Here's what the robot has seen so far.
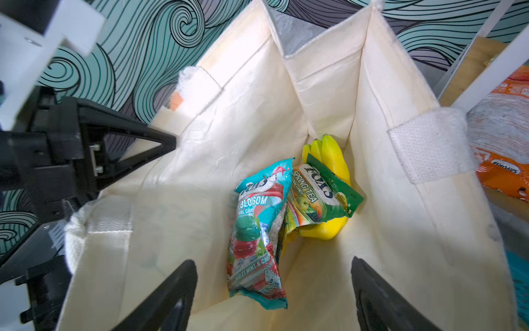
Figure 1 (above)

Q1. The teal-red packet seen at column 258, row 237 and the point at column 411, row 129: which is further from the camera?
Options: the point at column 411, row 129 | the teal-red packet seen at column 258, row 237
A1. the teal-red packet seen at column 258, row 237

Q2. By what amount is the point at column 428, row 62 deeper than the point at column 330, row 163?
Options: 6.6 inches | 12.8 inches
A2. 6.6 inches

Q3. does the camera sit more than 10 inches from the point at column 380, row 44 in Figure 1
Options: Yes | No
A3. No

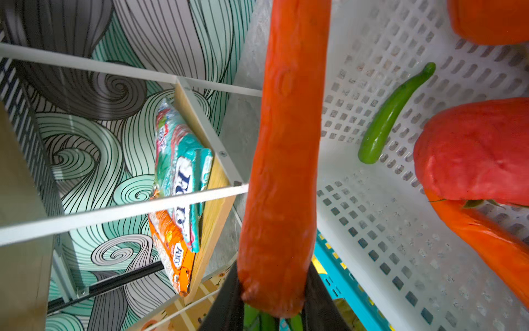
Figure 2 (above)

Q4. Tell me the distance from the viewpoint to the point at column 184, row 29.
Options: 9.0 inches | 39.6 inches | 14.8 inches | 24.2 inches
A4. 14.8 inches

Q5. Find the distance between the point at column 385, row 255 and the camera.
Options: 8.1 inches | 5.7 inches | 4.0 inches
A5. 5.7 inches

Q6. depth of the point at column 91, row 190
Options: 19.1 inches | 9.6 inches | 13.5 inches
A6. 19.1 inches

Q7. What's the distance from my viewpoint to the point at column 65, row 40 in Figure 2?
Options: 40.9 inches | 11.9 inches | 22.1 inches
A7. 11.9 inches

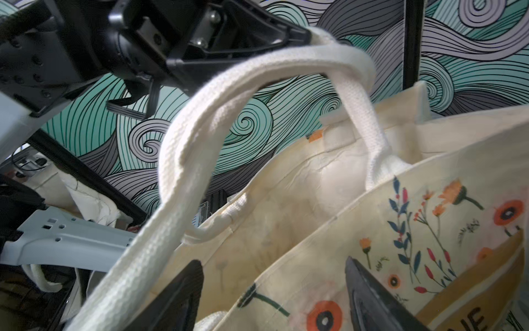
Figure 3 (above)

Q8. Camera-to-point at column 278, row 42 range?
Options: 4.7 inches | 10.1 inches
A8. 4.7 inches

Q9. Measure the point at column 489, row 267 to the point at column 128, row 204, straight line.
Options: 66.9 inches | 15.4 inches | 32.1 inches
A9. 32.1 inches

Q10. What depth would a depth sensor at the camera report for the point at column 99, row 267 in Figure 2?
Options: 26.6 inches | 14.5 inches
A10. 26.6 inches

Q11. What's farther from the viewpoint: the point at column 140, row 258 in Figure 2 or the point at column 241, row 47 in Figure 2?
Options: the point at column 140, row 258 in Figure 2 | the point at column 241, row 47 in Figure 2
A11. the point at column 140, row 258 in Figure 2

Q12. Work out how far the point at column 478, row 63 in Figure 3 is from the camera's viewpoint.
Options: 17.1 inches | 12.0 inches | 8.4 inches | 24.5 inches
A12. 17.1 inches

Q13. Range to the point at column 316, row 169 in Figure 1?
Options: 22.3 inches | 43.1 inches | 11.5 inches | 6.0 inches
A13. 11.5 inches

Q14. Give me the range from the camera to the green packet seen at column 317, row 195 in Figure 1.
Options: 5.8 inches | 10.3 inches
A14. 10.3 inches

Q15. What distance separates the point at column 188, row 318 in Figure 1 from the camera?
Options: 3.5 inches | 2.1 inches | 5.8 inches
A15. 3.5 inches

